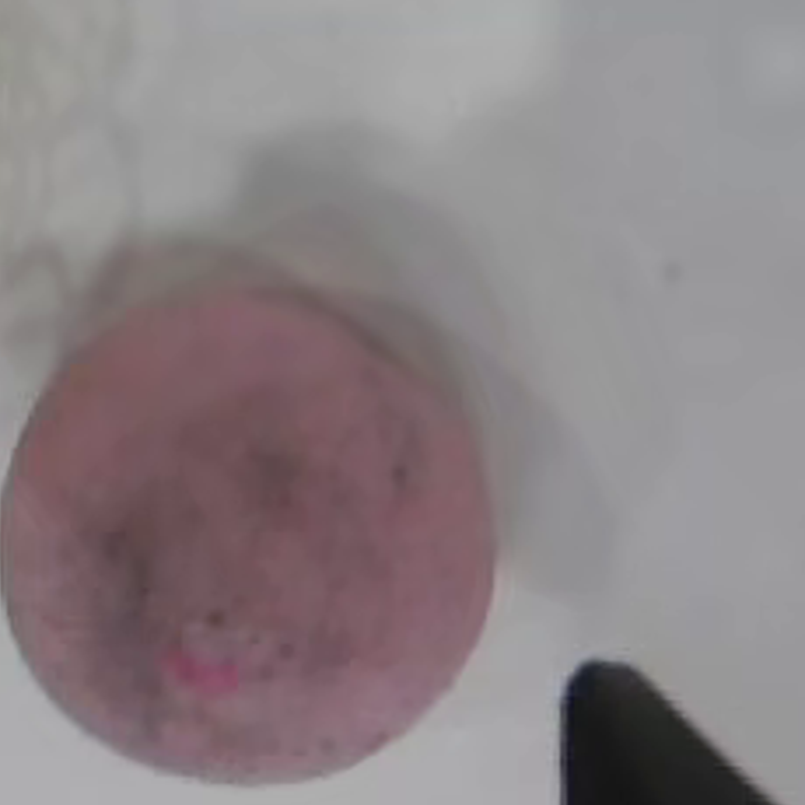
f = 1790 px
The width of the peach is 6.1 cm.
